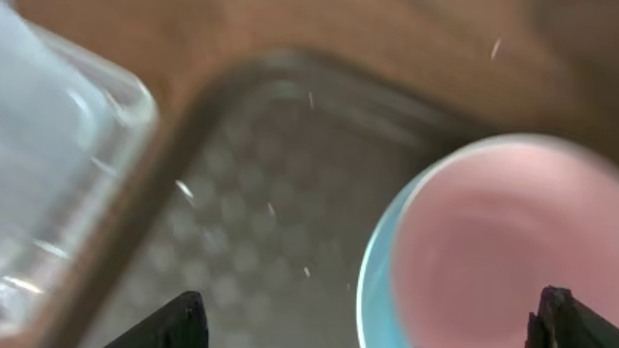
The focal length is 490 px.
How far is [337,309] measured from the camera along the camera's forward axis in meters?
0.22

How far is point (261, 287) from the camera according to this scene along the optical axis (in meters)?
0.23

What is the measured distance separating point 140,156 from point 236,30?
0.09m

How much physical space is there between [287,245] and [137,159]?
0.285 feet

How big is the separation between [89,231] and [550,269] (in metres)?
0.21

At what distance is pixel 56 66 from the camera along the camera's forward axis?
0.26 meters

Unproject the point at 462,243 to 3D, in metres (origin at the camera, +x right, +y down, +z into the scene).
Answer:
(0.060, 0.027, 0.187)

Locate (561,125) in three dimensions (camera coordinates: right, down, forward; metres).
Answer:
(0.126, -0.024, 0.230)

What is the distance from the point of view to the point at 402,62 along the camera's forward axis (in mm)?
254

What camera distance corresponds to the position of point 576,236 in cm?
17.9

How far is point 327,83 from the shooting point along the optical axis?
0.834ft

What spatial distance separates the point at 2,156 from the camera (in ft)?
0.87

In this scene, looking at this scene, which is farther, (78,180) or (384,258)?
(78,180)

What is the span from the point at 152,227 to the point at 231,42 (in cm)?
10.8

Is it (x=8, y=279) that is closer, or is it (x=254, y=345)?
(x=254, y=345)

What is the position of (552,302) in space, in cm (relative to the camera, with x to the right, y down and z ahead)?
(4.5, 2.4, 8.7)

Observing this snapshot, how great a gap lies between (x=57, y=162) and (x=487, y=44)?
0.761 feet

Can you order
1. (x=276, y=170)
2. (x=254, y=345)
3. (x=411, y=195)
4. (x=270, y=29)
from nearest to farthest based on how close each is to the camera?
(x=411, y=195) → (x=254, y=345) → (x=276, y=170) → (x=270, y=29)

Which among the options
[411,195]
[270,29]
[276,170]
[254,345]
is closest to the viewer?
[411,195]

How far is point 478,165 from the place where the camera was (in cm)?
18.5

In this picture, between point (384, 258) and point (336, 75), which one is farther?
point (336, 75)

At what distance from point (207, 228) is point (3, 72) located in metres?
0.14

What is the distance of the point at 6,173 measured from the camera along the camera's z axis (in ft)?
0.87
